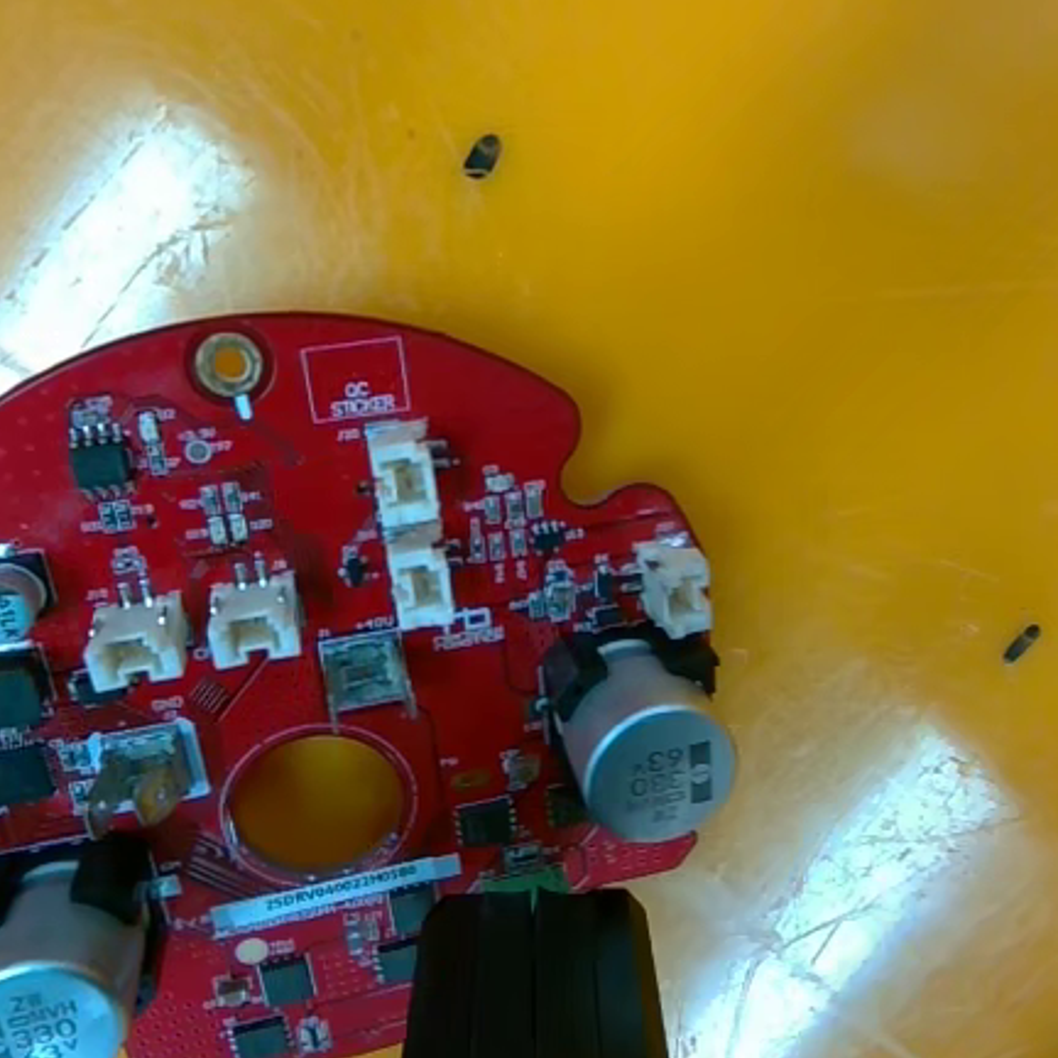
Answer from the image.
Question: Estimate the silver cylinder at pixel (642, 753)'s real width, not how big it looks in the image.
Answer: 0.7 inches

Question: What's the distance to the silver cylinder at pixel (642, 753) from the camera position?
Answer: 3.6 inches

